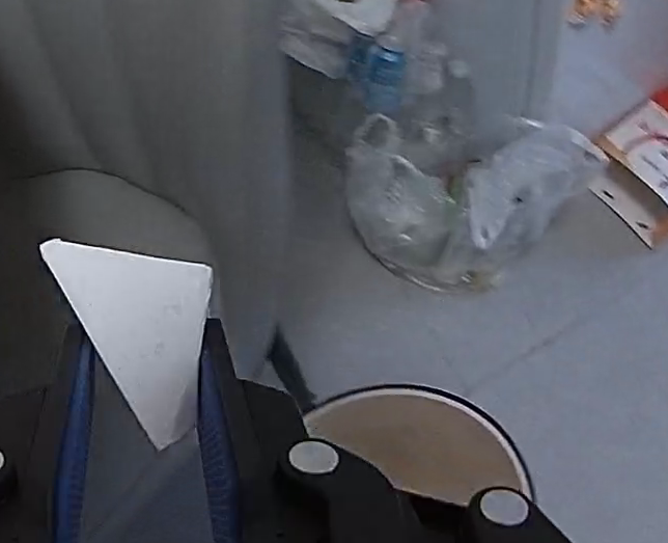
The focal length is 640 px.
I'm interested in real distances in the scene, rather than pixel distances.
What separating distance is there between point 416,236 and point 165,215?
46.9 centimetres

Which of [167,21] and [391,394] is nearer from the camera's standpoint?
[167,21]

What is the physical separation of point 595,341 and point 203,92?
81.8cm

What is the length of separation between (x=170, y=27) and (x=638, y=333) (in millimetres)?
893

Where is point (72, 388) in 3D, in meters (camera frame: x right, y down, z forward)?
(-0.040, 0.019, 0.093)

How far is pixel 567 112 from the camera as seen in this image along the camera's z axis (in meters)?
0.981

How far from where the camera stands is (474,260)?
1.003 m

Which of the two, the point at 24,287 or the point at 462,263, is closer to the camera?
the point at 24,287

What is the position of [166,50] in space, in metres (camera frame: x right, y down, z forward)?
(-0.131, -0.178, 0.479)

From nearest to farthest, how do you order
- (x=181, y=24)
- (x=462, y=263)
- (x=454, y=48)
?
(x=181, y=24)
(x=462, y=263)
(x=454, y=48)

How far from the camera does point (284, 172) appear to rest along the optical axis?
1.413ft

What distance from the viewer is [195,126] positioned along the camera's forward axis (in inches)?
18.84

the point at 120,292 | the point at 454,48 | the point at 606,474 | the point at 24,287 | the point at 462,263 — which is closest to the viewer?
the point at 120,292

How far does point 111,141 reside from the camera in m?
0.631

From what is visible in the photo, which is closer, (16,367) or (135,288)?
(135,288)

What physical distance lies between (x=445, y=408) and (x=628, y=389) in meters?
0.569

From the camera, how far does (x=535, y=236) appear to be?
3.307 ft

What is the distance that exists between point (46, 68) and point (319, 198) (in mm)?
656

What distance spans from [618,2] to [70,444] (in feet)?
3.288

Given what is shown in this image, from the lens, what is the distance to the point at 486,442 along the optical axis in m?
0.521

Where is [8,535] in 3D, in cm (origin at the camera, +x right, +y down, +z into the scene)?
(-3.6, 3.4, 6.6)

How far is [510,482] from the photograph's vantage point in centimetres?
49.9

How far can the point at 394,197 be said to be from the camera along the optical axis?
977 millimetres
